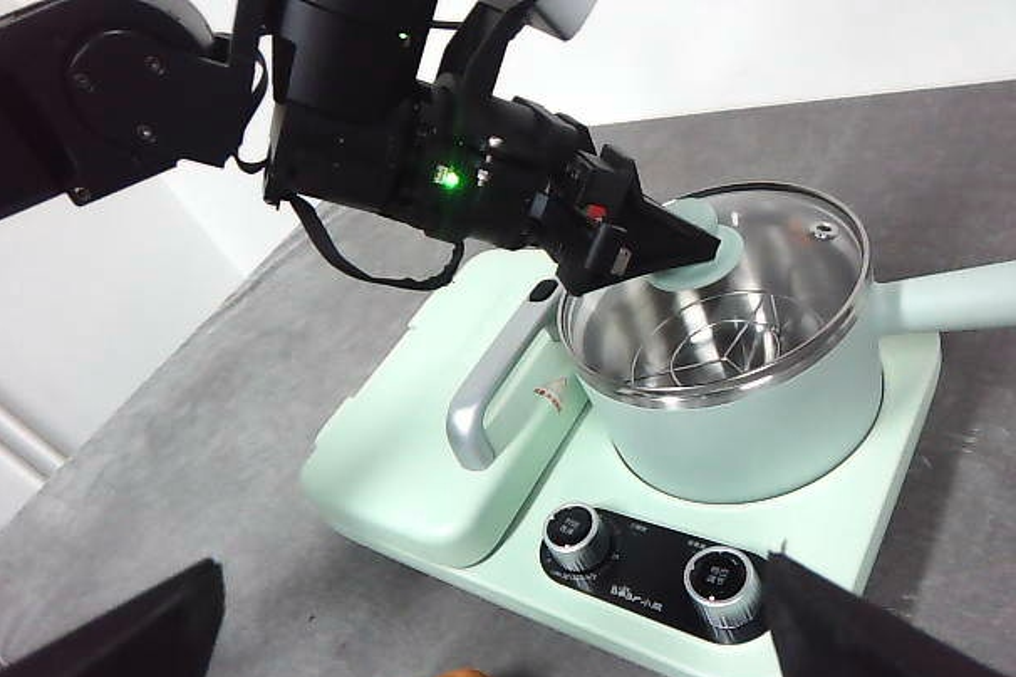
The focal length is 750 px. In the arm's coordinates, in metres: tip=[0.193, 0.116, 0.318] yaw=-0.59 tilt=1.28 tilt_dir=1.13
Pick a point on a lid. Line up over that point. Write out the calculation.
Lid: at (798, 227)
Spot straight below the gripper: below the picture
Error right in the picture: about 0.106 m
Error up in the picture: about 0.284 m
Picture right, in the arm's axes = (cos(yaw), sin(yaw)) = (cos(-0.59), sin(-0.59)) = (0.831, -0.556)
Picture up, in the arm's axes = (-sin(yaw), cos(yaw)) = (0.556, 0.831)
Move = error right * picture right + error up * picture up = 0.106 * (0.831, -0.556) + 0.284 * (0.556, 0.831) = (0.246, 0.177) m
Target = tip + move = (0.193, 0.116) + (0.246, 0.177) = (0.439, 0.293) m
Distance to move = sqrt(0.246^2 + 0.177^2) = 0.303 m
Lined up already (within 0.02 m)? 0.303 >= 0.02, so no
